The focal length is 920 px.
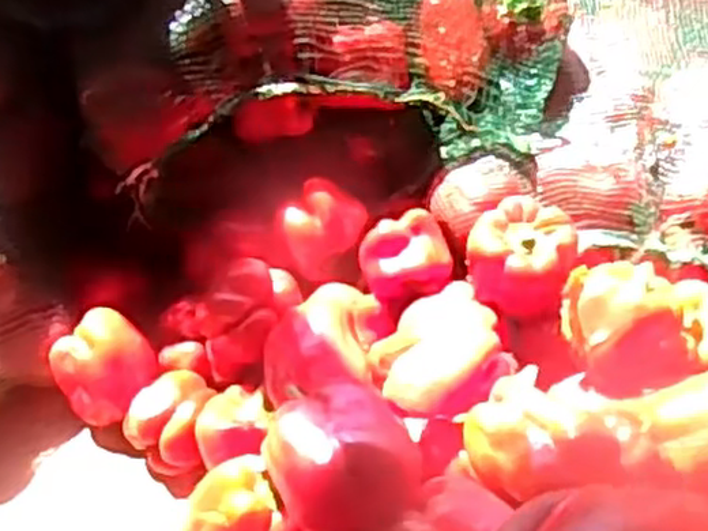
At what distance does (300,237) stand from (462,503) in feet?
1.132

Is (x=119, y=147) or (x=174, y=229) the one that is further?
(x=174, y=229)

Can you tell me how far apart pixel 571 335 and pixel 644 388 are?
8.1 centimetres

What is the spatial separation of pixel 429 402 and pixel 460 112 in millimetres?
327

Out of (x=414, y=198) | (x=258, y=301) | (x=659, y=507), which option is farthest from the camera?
(x=414, y=198)

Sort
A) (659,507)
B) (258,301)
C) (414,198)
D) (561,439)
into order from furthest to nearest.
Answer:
(414,198) → (258,301) → (561,439) → (659,507)

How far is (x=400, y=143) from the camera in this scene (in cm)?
99.7

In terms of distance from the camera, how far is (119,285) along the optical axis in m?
0.999

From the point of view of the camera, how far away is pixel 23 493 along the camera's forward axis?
3.040 ft

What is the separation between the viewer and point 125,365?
2.948 feet

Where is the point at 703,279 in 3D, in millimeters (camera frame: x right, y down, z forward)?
(344, 14, 910)

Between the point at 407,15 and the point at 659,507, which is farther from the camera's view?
the point at 407,15

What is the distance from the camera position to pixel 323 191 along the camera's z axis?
933 mm

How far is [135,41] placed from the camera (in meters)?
0.946

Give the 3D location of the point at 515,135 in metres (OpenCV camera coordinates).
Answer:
(0.170, -0.137, 0.972)

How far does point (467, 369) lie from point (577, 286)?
13.3 cm

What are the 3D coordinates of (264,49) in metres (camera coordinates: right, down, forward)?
(-0.087, -0.212, 0.905)

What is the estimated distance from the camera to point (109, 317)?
35.42 inches

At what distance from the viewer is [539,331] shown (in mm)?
881

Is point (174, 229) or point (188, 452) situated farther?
point (174, 229)

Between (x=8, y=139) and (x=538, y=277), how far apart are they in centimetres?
53.0

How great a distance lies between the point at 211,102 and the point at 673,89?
0.496 m

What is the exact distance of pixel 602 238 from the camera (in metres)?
0.957
